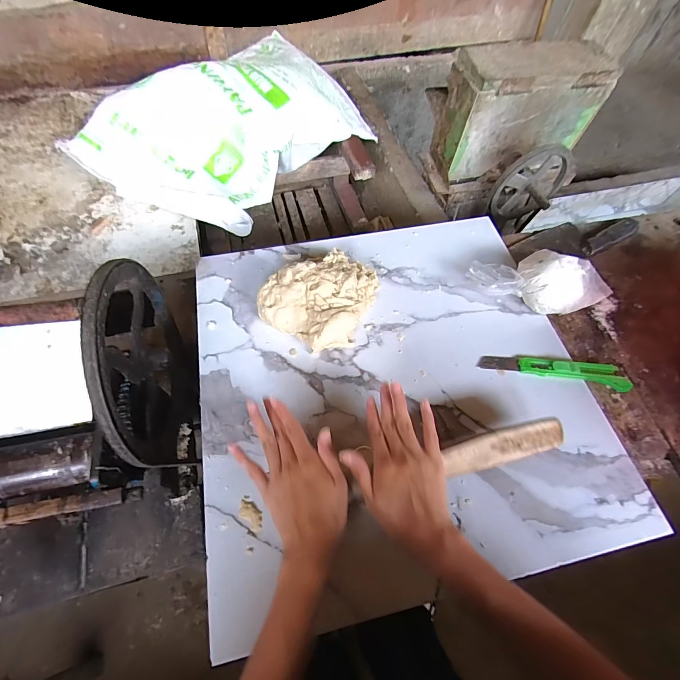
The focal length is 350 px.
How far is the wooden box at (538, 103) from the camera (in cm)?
86.4
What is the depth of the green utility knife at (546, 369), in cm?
47.2
